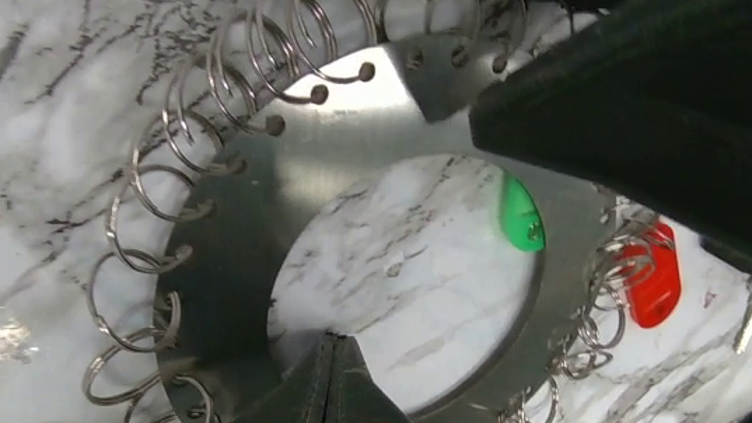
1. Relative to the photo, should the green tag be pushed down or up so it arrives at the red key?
Down.
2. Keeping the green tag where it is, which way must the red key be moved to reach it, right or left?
Left.
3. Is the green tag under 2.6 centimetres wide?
Yes.
